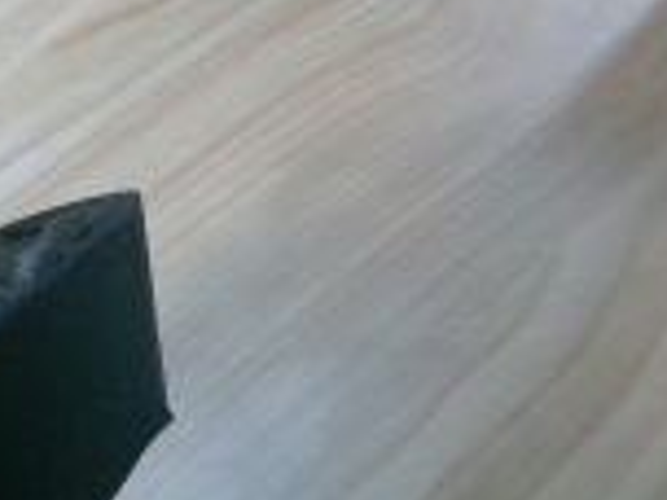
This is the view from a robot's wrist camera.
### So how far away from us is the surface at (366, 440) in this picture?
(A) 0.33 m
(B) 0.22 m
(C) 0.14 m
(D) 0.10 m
C

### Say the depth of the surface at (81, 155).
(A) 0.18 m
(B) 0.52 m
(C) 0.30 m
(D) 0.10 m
A

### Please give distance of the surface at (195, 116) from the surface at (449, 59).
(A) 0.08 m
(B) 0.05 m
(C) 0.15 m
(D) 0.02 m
B

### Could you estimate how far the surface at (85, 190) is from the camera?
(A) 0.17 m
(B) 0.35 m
A

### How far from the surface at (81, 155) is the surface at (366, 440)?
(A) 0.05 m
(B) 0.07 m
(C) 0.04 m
B

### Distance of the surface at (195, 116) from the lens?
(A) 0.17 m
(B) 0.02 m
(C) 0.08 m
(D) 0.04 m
A

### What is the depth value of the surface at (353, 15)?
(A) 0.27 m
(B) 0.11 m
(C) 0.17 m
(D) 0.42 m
C

